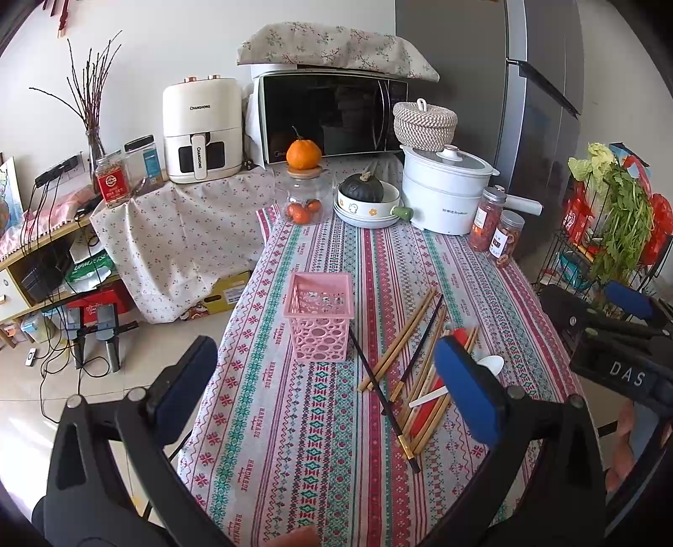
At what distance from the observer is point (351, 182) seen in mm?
569

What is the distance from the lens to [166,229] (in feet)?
2.047

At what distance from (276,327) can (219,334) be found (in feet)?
1.457

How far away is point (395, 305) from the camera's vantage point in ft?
1.354

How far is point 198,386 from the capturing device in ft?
0.268

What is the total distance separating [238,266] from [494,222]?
699 millimetres

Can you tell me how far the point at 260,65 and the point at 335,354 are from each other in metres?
0.699

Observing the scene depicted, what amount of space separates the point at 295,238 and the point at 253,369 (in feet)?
1.035

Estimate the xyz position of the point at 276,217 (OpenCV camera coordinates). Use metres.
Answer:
(-0.124, -0.123, 0.653)

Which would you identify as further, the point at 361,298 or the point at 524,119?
the point at 524,119

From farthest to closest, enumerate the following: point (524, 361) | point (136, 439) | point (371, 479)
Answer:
point (524, 361) > point (371, 479) > point (136, 439)

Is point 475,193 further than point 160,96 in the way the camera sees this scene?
No

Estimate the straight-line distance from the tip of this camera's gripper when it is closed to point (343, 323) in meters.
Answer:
0.155

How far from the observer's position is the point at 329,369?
32.1 centimetres

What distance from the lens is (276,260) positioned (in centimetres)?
49.9

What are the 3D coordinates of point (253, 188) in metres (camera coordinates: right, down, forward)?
(-0.202, -0.215, 0.689)

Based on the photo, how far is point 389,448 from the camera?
0.229m

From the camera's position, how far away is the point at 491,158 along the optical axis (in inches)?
24.65

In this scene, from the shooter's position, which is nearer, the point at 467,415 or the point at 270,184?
the point at 467,415

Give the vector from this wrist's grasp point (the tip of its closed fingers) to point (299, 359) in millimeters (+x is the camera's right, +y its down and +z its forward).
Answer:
(-34, 92, 198)

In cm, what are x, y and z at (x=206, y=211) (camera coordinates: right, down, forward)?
(-33.2, -15.0, 66.0)

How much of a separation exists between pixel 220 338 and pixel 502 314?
2.391 ft

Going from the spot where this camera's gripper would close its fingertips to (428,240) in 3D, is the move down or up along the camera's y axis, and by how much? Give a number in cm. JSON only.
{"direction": "up", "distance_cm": 9.1}

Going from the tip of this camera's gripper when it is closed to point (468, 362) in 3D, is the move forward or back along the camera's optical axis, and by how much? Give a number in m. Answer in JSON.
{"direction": "back", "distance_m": 0.050}

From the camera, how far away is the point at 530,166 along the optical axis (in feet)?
1.984

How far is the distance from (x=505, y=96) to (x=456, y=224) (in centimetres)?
45.0

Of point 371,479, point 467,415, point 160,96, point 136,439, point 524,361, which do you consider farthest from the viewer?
point 160,96
